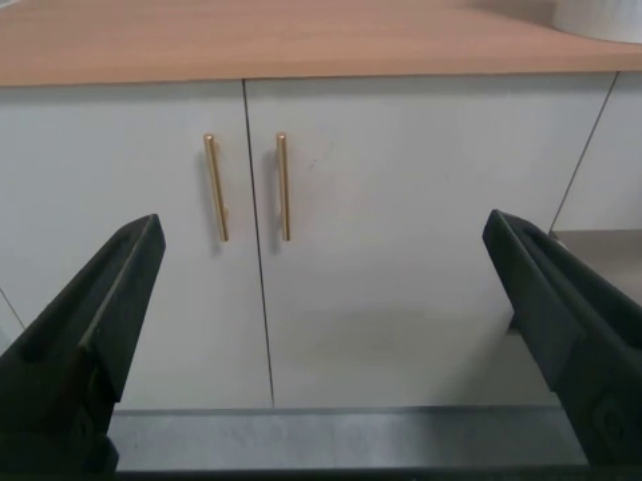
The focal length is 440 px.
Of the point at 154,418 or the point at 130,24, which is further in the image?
the point at 154,418

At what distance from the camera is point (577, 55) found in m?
0.446

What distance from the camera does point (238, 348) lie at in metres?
0.714

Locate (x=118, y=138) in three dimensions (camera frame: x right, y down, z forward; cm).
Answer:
(-22.4, -11.3, 46.7)

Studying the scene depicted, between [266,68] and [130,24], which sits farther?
[130,24]

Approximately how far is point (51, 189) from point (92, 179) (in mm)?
55

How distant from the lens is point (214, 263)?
594mm

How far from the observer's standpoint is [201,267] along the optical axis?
0.597 meters

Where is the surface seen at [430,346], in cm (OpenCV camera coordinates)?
(18.2, 18.0, 74.6)

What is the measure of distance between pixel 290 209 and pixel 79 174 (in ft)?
0.829

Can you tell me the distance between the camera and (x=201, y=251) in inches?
22.78

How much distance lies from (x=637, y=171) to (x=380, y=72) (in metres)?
0.358

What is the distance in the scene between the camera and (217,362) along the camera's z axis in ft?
2.404

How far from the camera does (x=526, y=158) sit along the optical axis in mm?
528

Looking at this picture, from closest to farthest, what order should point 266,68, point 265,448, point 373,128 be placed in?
point 266,68, point 373,128, point 265,448

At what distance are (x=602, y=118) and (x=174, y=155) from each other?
48.1 centimetres

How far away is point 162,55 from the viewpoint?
0.434 m

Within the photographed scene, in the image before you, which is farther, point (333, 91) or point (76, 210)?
point (76, 210)

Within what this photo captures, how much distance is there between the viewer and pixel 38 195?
50.6 centimetres

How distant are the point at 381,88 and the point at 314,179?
128 millimetres

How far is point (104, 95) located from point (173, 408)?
1.992ft

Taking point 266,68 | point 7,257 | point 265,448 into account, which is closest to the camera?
point 266,68

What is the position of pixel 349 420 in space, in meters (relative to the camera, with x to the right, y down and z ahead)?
(0.059, 0.382, 0.923)
